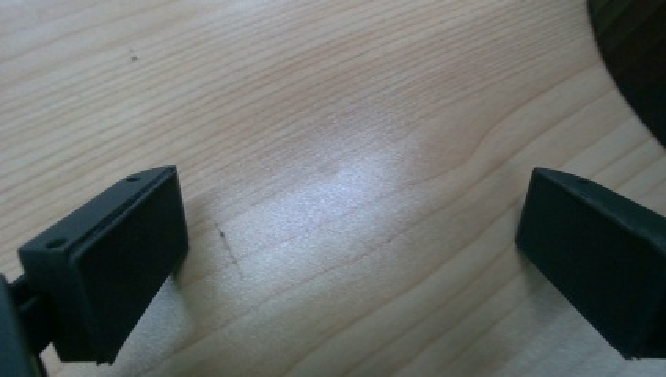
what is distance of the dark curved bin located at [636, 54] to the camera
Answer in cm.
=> 11.0
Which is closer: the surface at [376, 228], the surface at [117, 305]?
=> surface at [117, 305]
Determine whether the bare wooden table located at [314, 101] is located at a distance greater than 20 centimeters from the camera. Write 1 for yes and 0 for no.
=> 0
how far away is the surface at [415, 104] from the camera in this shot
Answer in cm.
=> 11.2
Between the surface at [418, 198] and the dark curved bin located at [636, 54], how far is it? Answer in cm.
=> 8.7
